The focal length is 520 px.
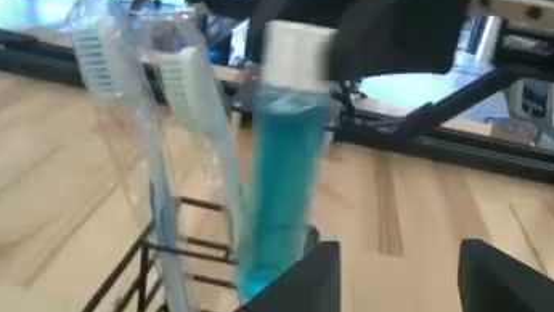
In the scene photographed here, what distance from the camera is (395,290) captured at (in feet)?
1.23

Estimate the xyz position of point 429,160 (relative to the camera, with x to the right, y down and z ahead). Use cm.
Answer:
(18.2, 0.5, 60.2)

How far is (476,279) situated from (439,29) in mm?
133

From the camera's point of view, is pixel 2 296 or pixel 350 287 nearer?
pixel 2 296

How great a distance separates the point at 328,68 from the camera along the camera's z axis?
0.16 metres

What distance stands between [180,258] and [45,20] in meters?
3.65

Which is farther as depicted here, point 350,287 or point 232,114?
point 232,114

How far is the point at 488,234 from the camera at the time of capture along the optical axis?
468 millimetres

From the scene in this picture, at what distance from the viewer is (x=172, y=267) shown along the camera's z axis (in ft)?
0.76

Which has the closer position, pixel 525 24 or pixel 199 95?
pixel 199 95

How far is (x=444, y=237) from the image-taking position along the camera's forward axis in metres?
0.45

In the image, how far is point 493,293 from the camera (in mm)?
81

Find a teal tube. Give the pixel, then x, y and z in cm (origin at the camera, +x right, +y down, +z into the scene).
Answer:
(278, 180), at (0.1, 0.8, 17.6)

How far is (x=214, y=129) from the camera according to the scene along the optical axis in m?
0.19

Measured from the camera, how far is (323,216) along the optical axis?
1.491 ft

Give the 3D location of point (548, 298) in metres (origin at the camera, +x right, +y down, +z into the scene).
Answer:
(0.040, 0.021, 0.071)

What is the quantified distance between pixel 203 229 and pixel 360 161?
0.22m

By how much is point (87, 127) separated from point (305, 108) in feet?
1.40
